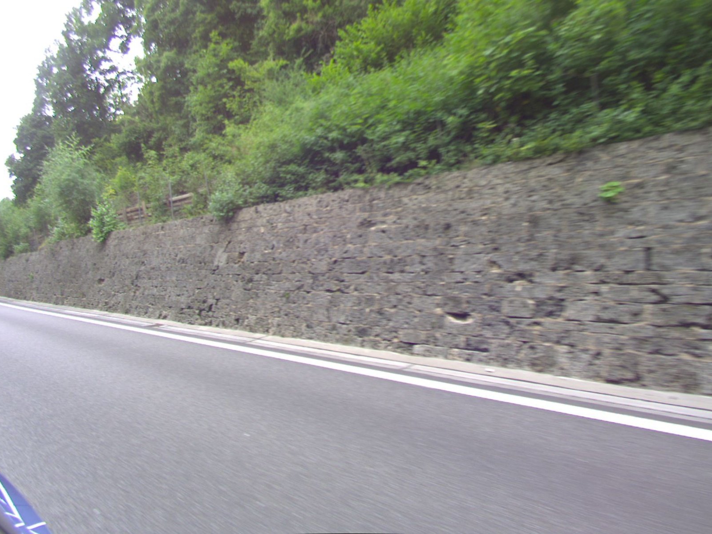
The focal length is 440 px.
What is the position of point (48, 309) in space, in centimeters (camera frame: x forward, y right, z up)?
(1918, -1334, -182)

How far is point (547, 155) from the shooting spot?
6.60 m

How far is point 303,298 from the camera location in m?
9.28

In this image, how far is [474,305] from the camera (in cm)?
672

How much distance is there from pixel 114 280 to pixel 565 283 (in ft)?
51.2

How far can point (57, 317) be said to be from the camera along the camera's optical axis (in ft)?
52.0

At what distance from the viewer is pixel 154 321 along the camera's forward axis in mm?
13259

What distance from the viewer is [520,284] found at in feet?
20.9

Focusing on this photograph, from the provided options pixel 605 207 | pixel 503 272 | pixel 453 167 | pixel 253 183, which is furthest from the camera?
pixel 253 183

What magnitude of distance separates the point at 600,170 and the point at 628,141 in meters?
0.48

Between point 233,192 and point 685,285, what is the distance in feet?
32.2

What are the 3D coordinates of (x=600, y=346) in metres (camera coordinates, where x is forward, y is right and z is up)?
(5.49, 3.02, -0.95)

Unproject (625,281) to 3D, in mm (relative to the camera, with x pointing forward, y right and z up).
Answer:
(5532, 3342, -177)

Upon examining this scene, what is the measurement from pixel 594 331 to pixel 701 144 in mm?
2531

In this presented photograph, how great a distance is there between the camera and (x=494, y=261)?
6.74 metres

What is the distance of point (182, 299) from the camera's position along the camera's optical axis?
12522 mm

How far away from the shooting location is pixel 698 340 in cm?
491

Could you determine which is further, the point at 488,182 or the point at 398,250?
the point at 398,250

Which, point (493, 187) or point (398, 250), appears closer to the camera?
point (493, 187)

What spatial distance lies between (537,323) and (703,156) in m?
2.73

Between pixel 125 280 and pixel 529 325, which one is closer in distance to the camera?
pixel 529 325

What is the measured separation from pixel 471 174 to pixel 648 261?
291cm

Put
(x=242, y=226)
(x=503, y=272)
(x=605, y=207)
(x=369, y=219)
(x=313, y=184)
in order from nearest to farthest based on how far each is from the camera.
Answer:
1. (x=605, y=207)
2. (x=503, y=272)
3. (x=369, y=219)
4. (x=313, y=184)
5. (x=242, y=226)
